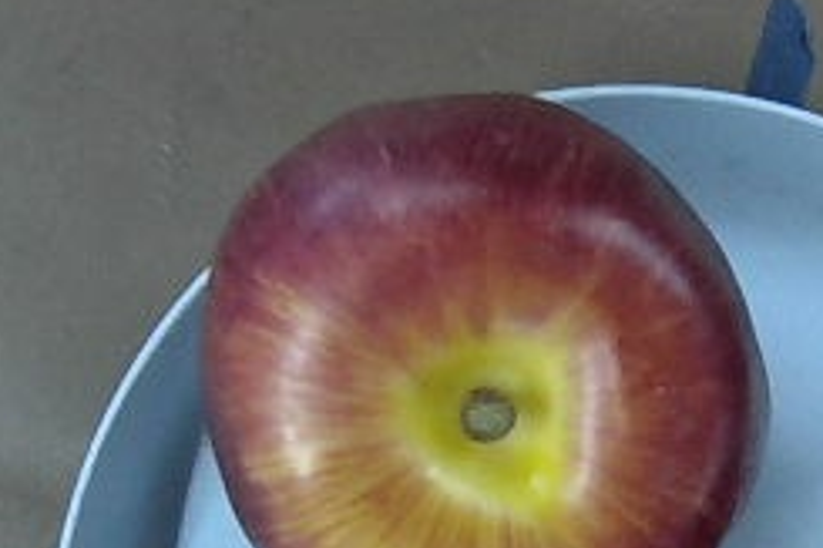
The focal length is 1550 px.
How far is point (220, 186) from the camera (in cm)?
25.5
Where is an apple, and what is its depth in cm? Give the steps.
Location: (488, 391)
Endpoints: (206, 384), (764, 384)
Size in pixels = 764 - 206 = 558 px
Real size ≈ 7.1 cm
Depth = focal length · real size / size in pixels = 1550 · 7.1 / 558 = 19.7 cm
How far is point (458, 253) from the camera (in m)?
0.187
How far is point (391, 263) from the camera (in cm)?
18.7
